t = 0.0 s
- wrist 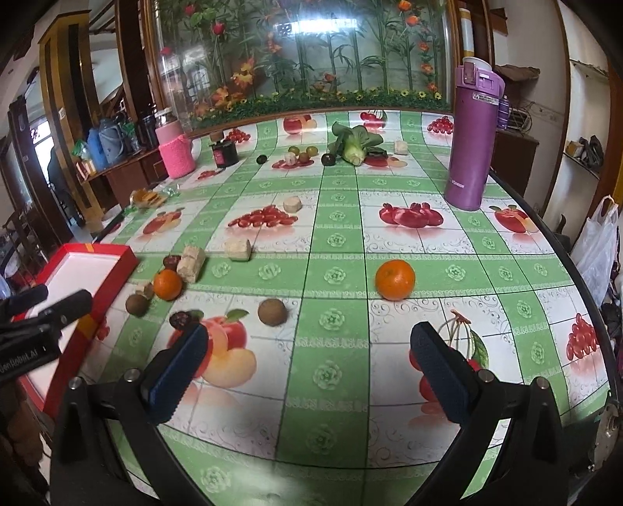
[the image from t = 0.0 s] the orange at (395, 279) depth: 183 mm
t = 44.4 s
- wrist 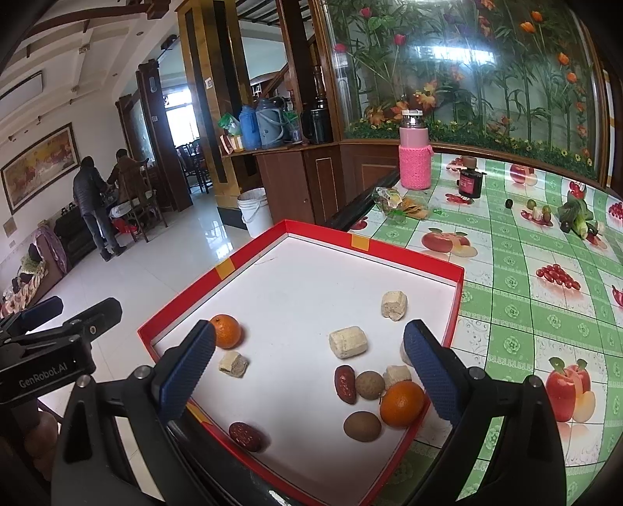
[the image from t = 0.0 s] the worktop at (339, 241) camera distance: 264 mm
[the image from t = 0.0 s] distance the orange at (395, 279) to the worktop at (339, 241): 95 mm
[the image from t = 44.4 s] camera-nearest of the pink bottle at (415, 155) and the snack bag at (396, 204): the snack bag
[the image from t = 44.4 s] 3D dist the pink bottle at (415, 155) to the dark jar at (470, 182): 141 mm
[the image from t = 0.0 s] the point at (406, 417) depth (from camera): 123 mm
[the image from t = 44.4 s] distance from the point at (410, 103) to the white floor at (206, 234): 2129 mm
